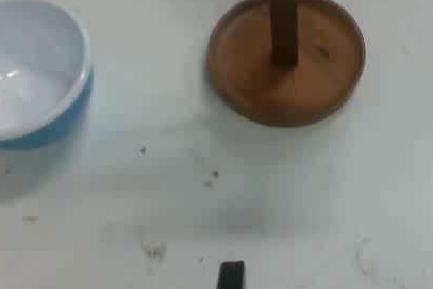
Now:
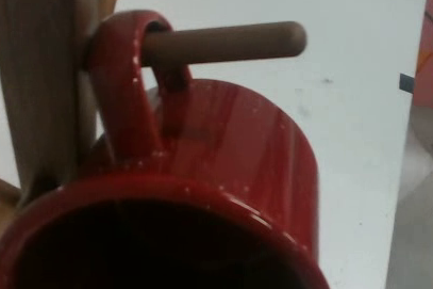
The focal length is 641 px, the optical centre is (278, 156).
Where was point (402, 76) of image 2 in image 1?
out of view
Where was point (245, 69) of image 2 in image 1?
out of view
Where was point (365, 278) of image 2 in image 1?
out of view
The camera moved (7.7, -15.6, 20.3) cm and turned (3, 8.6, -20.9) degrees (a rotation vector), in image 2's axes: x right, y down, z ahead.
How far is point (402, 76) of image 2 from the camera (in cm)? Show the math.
In image 1: out of view, so can't triangulate
Depth by eye ≈ 57.0 cm
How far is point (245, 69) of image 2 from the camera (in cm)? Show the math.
In image 1: out of view, so can't triangulate
Depth by eye ≈ 53.4 cm
